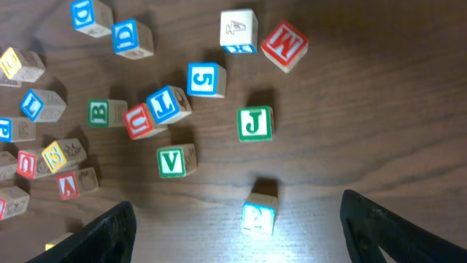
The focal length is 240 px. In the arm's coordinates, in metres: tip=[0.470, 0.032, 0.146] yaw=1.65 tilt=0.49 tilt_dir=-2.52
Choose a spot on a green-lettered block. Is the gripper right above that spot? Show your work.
Green-lettered block: at (255, 121)
Going straight down, the gripper lands at: (271, 163)
Gap right in the image ≈ -0.012 m
Gap up in the image ≈ 0.041 m
Image right, in the arm's axes = (cos(yaw), sin(yaw)) = (cos(1.65), sin(1.65)) = (-0.079, 0.997)
Image up, in the arm's axes = (-sin(yaw), cos(yaw)) = (-0.997, -0.079)
Move = gap right · image right + gap up · image up = -0.012 · (-0.079, 0.997) + 0.041 · (-0.997, -0.079) = (-0.040, -0.015) m
Goal = tip + move = (0.470, 0.032) + (-0.040, -0.015) = (0.430, 0.017) m
Distance to move = √((-0.040)² + (-0.015)²) = 0.043 m
Lined up (within 0.02 m)? 0.043 ≥ 0.02, so no
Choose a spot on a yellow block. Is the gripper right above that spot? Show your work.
Yellow block: at (52, 153)
Going straight down, the gripper lands at: (271, 163)
Gap right in the image ≈ -0.257 m
Gap up in the image ≈ 0.004 m
Image right, in the arm's axes = (cos(yaw), sin(yaw)) = (cos(1.65), sin(1.65)) = (-0.079, 0.997)
Image up, in the arm's axes = (-sin(yaw), cos(yaw)) = (-0.997, -0.079)
Move = gap right · image right + gap up · image up = -0.257 · (-0.079, 0.997) + 0.004 · (-0.997, -0.079) = (0.016, -0.257) m
Goal = tip + move = (0.470, 0.032) + (0.016, -0.257) = (0.486, -0.225) m
Distance to move = √(0.016² + (-0.257)²) = 0.257 m
Lined up (within 0.02 m)? 0.257 ≥ 0.02, so no
